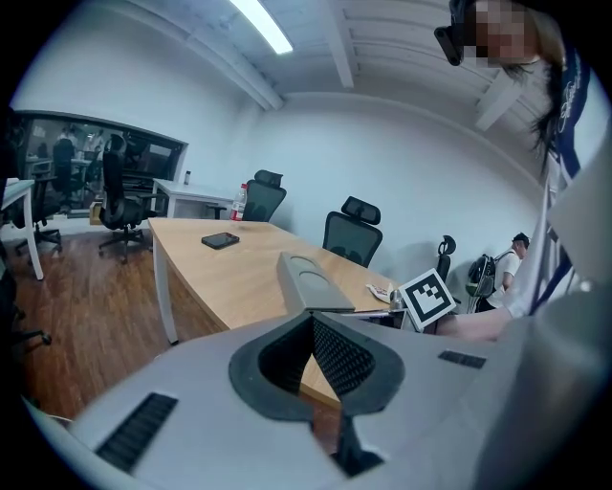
1. What is the distance between the spot at pixel (382, 315) and the spot at pixel (437, 224), measured point to point?
A) 335.8 cm B) 173.6 cm
B
2. Estimate the distance between the camera and the spot at pixel (247, 244).
A) 232.7 cm B) 114.1 cm C) 55.9 cm
C
3. nearer the camera? the spot at pixel (219, 282) or the spot at pixel (286, 117)
A) the spot at pixel (286, 117) B) the spot at pixel (219, 282)
B
